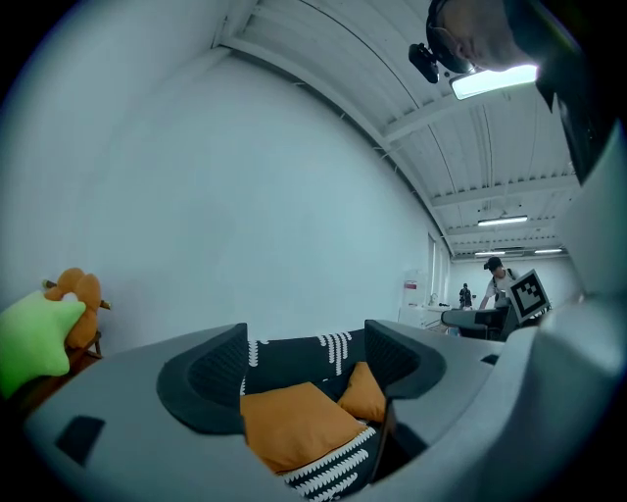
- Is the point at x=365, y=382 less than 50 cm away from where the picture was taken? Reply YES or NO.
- NO.
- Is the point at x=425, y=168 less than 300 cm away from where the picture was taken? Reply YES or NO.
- YES.
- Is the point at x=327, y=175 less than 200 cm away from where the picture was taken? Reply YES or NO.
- YES.
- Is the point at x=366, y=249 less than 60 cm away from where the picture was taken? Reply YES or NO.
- NO.
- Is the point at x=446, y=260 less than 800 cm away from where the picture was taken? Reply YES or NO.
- YES.
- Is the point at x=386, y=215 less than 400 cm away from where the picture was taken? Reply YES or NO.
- YES.
